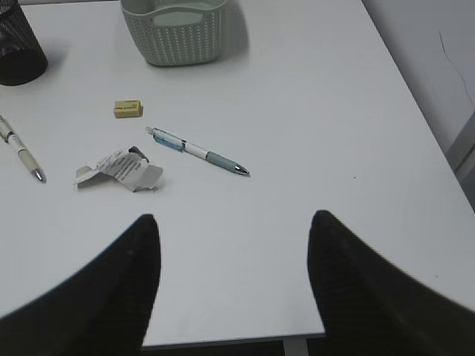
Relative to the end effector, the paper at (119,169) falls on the left.
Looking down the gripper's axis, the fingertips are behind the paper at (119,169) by 10.3 in.
